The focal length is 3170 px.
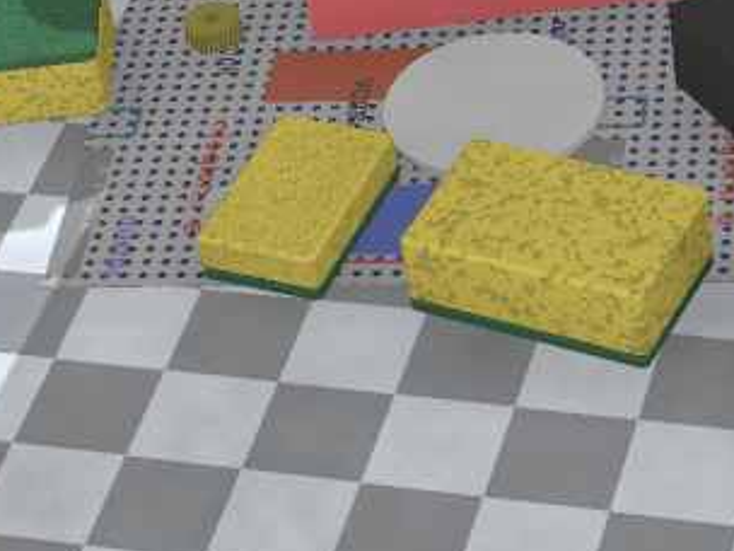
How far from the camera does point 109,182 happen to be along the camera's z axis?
1435 millimetres

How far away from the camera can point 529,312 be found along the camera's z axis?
1308 mm

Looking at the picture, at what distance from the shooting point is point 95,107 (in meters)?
1.469

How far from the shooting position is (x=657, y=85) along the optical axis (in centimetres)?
143.2

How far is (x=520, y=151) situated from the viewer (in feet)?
4.422
